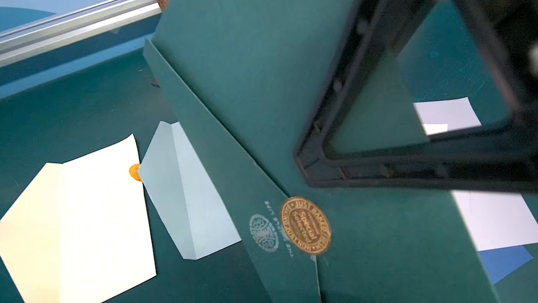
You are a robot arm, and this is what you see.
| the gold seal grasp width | 0.03 meters |
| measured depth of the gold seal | 0.11 meters |
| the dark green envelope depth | 0.10 meters |
